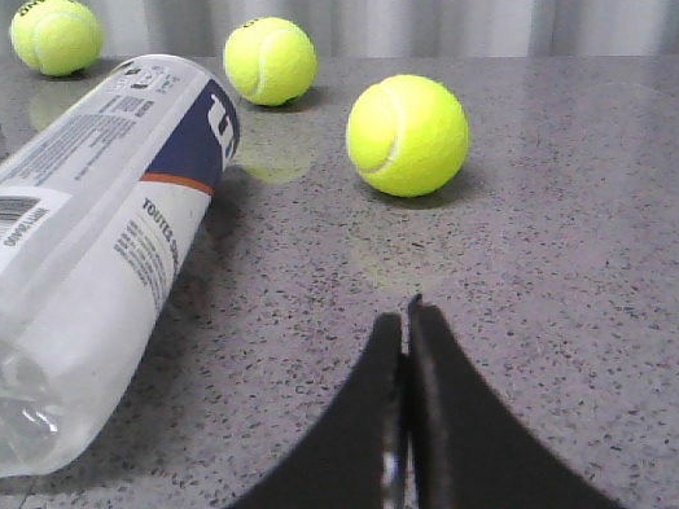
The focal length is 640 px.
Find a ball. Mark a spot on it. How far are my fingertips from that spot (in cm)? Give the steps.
Where the fingertips would meet: at (414, 358), depth ~ 11.7 cm
Ball: at (408, 136), depth ~ 31.8 cm
Ahead = object depth - fingertip depth = 31.8 - 11.7 = 20.1 cm
Right of the fingertips ~ 0.3 cm
Down from the fingertips ~ -5.5 cm
Total distance = sqrt(ahead**2 + right**2 + down**2) = sqrt(20.1**2 + 0.3**2 + (-5.5)**2) = 20.8 cm
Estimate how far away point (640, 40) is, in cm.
64.8
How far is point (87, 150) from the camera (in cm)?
22.6
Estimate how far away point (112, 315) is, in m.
0.183
